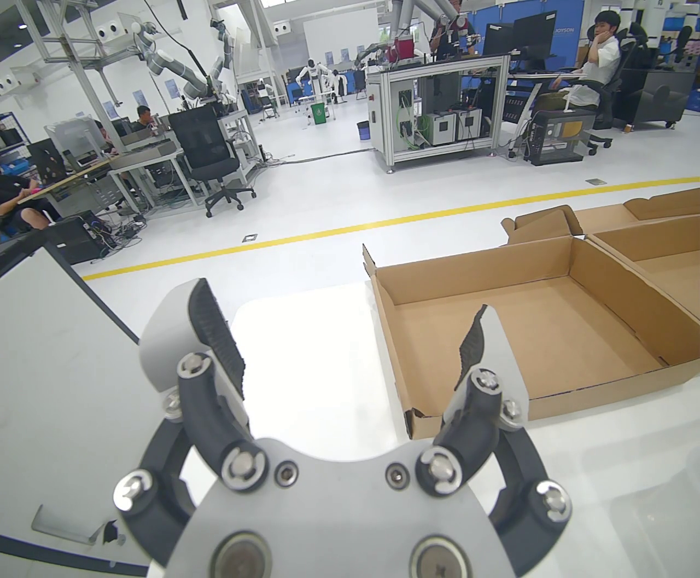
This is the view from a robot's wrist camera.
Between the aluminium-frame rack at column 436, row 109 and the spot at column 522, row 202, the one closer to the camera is the spot at column 522, row 202.
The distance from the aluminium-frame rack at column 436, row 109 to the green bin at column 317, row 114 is 3.4 metres.
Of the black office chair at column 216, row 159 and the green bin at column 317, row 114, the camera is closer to the black office chair.
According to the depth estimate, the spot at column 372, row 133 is 3.1 metres from the camera.
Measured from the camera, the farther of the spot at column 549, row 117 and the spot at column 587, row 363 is the spot at column 549, row 117.
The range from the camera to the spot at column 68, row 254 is 2.6 metres.
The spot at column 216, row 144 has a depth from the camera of 2.7 metres.
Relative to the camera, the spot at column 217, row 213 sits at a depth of 2.9 metres.
